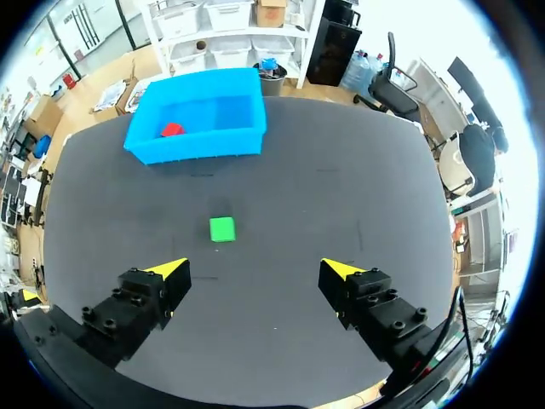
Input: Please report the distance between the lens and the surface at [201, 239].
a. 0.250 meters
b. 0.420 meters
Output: a.
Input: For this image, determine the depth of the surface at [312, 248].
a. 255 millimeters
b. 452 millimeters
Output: a.
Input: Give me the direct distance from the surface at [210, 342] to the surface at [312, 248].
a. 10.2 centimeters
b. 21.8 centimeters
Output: b.
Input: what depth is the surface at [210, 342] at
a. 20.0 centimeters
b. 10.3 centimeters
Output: a.
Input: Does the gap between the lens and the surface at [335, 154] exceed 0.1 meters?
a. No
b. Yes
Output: b.
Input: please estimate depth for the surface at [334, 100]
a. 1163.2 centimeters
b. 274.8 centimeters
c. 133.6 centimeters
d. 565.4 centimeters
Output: c.
